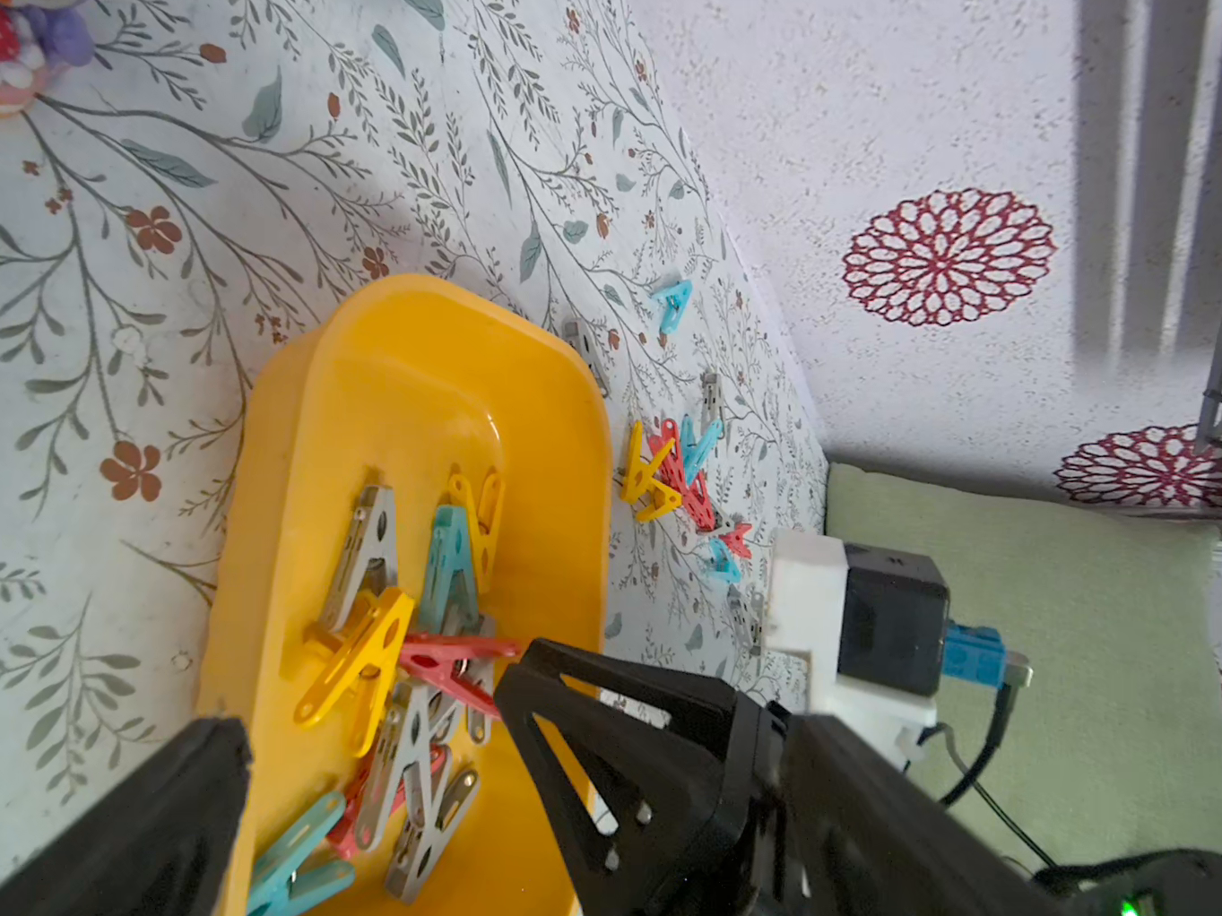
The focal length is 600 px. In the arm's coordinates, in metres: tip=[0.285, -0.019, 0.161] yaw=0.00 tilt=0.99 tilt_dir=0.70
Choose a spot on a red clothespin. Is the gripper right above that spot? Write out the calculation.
Red clothespin: at (456, 657)
Going straight down, the gripper lands at: (242, 637)
Gap right in the image: about 0.107 m
Gap up in the image: about -0.033 m
Image right, in the arm's axes = (cos(yaw), sin(yaw)) = (cos(0.00), sin(0.00)) = (1.000, 0.000)
Image up, in the arm's axes = (-sin(yaw), cos(yaw)) = (0.000, 1.000)
Move = gap right * image right + gap up * image up = 0.107 * (1.000, 0.000) + (-0.033) * (0.000, 1.000) = (0.107, -0.033) m
New position = tip + move = (0.285, -0.019) + (0.107, -0.033) = (0.392, -0.052) m
Distance to move = sqrt(0.107^2 + (-0.033)^2) = 0.112 m
Lined up (within 0.02 m)? 0.112 >= 0.02, so no
